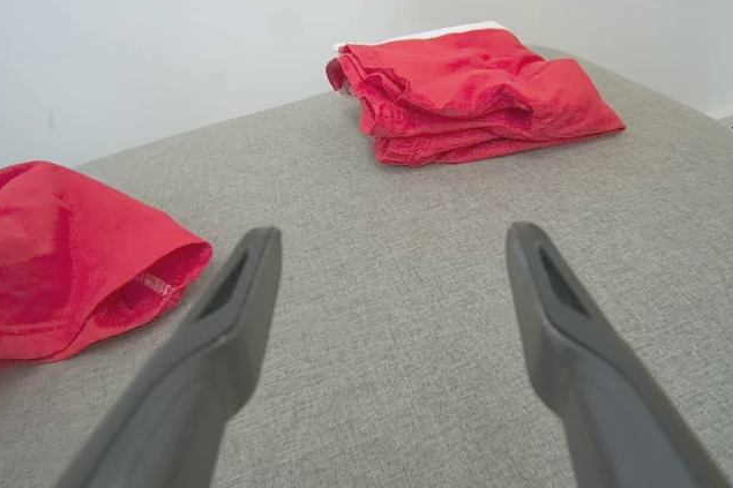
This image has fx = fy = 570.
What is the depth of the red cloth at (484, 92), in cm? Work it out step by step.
True size ~ 14.1 cm
Edges: (363, 109), (590, 79)
Size in pixels = sqrt((590 - 363)**2 + (109 - 79)**2) = 229 px
Distance = focal length * true size / size in pixels = 570 * 14.1 / 229 = 35.1 cm
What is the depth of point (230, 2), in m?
0.589
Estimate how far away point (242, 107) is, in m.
0.641
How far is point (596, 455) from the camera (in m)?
0.073
